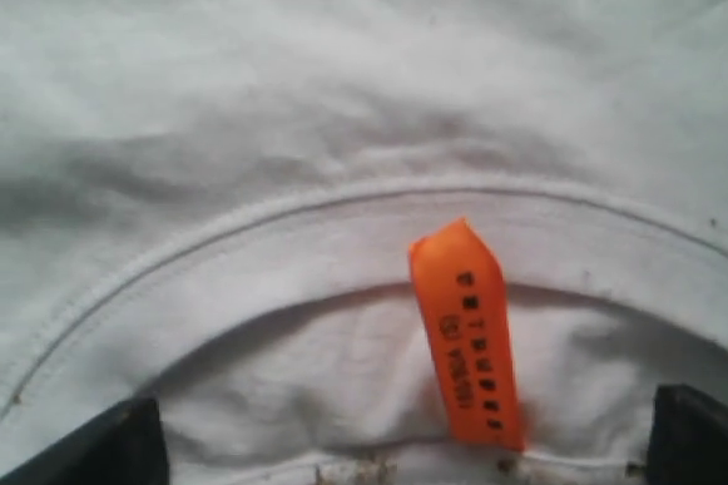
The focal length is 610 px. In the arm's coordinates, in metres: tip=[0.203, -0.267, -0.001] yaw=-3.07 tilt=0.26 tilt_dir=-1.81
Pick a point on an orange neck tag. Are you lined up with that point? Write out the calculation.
Orange neck tag: at (470, 340)
Where the gripper would land: (406, 434)
Error right in the picture ≈ 0.010 m
Error up in the picture ≈ 0.022 m
Picture right, in the arm's axes = (cos(yaw), sin(yaw)) = (cos(-3.07), sin(-3.07)) = (-0.997, -0.072)
Picture up, in the arm's axes = (-sin(yaw), cos(yaw)) = (0.072, -0.997)
Move = error right × picture right + error up × picture up = 0.010 × (-0.997, -0.072) + 0.022 × (0.072, -0.997) = (-0.008, -0.023) m
Target = tip + move = (0.203, -0.267) + (-0.008, -0.023) = (0.195, -0.290) m
Distance to move = √((-0.008)² + (-0.023)²) = 0.024 m
Lined up (within 0.02 m)? 0.024 ≥ 0.02, so no
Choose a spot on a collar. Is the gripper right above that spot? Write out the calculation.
Collar: at (377, 476)
Where the gripper would land: (406, 434)
Error right in the picture ≈ -0.005 m
Error up in the picture ≈ -0.010 m
Picture right, in the arm's axes = (cos(yaw), sin(yaw)) = (cos(-3.07), sin(-3.07)) = (-0.997, -0.072)
Picture up, in the arm's axes = (-sin(yaw), cos(yaw)) = (0.072, -0.997)
Move = error right × picture right + error up × picture up = -0.005 × (-0.997, -0.072) + (-0.010) × (0.072, -0.997) = (0.004, 0.010) m
Target = tip + move = (0.203, -0.267) + (0.004, 0.010) = (0.207, -0.257) m
Distance to move = √(0.004² + 0.010²) = 0.011 m
Lined up (within 0.02 m)? 0.011 < 0.02, so yes
